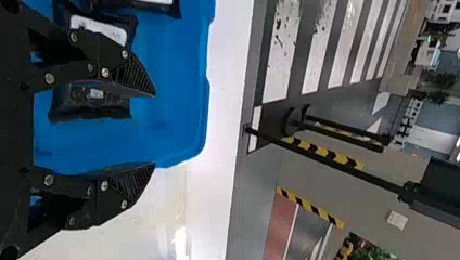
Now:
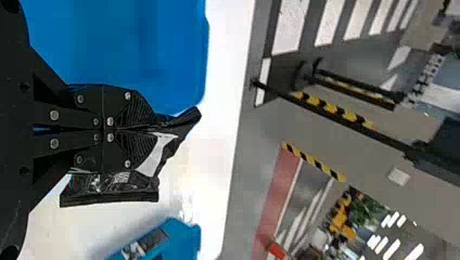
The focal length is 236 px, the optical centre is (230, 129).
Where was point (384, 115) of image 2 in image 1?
[374, 157]
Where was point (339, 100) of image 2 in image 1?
[329, 143]
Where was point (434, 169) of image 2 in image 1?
[430, 210]
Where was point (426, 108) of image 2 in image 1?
[414, 149]
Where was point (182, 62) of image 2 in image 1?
[185, 115]
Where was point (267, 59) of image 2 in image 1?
[258, 107]
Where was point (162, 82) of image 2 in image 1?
[165, 134]
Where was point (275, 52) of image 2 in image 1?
[265, 101]
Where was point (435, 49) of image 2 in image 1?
[412, 94]
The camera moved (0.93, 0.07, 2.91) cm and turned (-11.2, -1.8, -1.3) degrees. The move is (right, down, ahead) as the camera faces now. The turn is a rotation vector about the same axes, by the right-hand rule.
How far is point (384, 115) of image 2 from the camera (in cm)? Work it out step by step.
Same point in image 1: (374, 157)
Lens distortion: small
Corrected for the turn = (374, 157) rotated by (11.2, 1.8, 1.3) degrees = (383, 114)
Shift in x = 383 − 384 = -1 px, too small to triangulate
Estimated depth ≈ 222.7 cm
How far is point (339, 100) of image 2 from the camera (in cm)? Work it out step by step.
Same point in image 1: (329, 143)
Lens distortion: small
Corrected for the turn = (329, 143) rotated by (11.2, 1.8, 1.3) degrees = (339, 99)
Shift in y = 99 − 100 = -1 px, too small to triangulate
Estimated depth ≈ 241.4 cm
